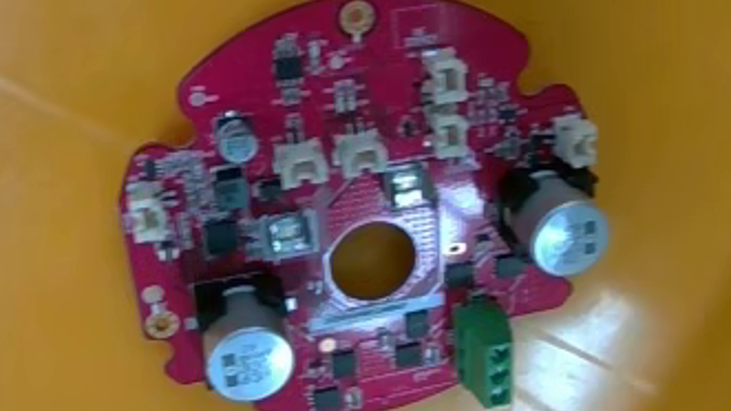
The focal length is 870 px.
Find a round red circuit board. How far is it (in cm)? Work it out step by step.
Pixel: (372, 204)
Endpoints: (123, 222), (594, 186)
Apparent span = √((594 - 123)² + (222 - 186)²) = 472 px
Real span ≈ 8.8 cm
Distance = focal length · real span / apparent span = 870 · 8.8 / 472 = 16.2 cm
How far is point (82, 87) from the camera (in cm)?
16.1
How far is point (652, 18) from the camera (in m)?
0.184
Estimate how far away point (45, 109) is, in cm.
16.0
